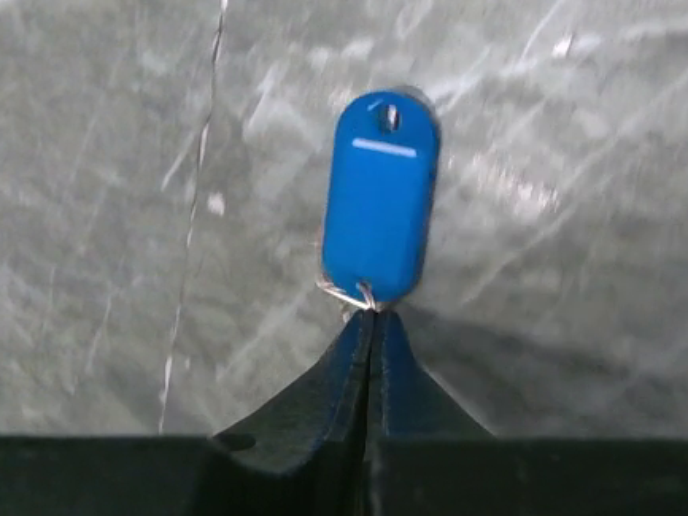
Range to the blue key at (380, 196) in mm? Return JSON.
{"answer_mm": 137}
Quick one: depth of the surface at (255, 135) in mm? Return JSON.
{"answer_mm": 164}
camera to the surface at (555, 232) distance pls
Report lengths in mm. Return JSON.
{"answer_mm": 122}
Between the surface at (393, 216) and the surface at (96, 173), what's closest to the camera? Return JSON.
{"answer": "surface at (393, 216)"}
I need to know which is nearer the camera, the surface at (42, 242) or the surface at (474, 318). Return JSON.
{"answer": "surface at (474, 318)"}
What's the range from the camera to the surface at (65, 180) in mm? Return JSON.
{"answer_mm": 223}
